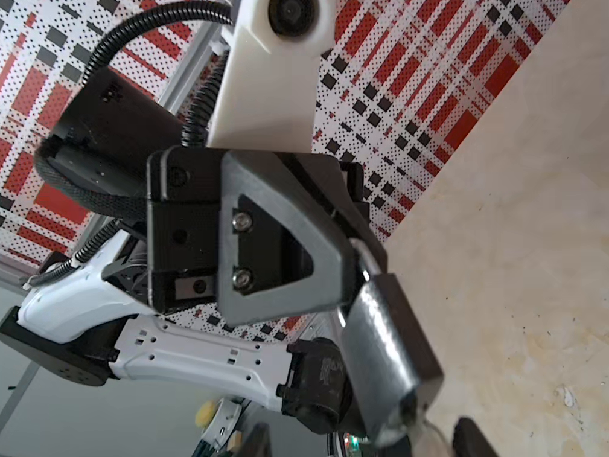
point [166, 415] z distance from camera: 92.8 cm
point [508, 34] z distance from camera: 67.2 cm
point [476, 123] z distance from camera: 65.8 cm
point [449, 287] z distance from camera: 53.8 cm
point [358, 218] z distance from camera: 13.7 cm
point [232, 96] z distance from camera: 17.9 cm
